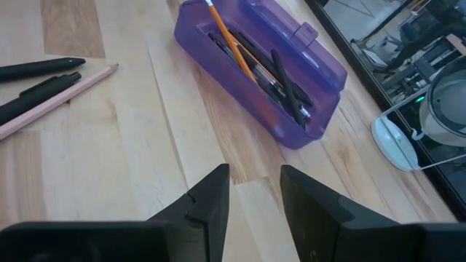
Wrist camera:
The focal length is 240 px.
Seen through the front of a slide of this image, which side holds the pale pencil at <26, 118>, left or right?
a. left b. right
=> a. left
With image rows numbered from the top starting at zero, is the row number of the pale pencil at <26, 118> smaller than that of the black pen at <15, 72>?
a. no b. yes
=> a. no
